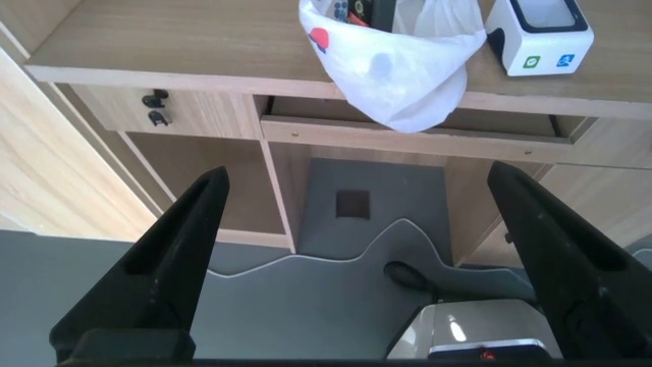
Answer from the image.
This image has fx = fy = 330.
Give the depth of pixel (41, 236) relative to the camera. (in mm)

1136 mm

Estimate the real-world distance between pixel (532, 35) and pixel (41, 236). (in mm)

1455 mm

Pixel (486, 271) closer than 400 mm to the lens?

No

Looking at this photo, would you say pixel (254, 20) is nearer to the camera than pixel (323, 167)?

Yes

How far is pixel (437, 218) from where the picture was taken (mm)?

1116 mm

what is distance of pixel (532, 35) to the camera
(in mm)

410 mm

